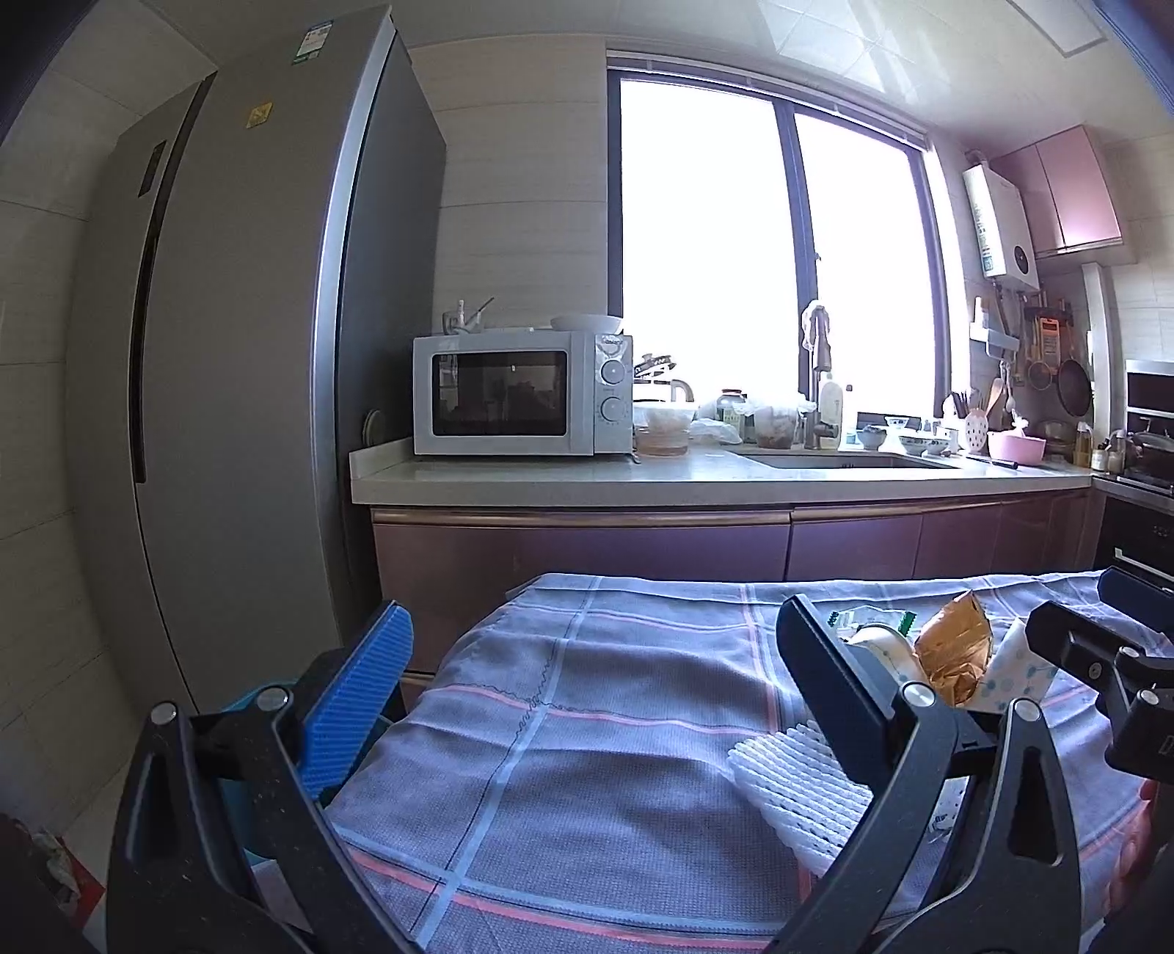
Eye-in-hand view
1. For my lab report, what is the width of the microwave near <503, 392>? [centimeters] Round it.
25 centimeters or so.
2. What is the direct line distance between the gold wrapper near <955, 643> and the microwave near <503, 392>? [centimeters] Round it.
83 centimeters
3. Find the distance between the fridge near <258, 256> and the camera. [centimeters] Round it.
About 52 centimeters from the camera.
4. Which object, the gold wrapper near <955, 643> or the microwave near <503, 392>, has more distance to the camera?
The microwave.
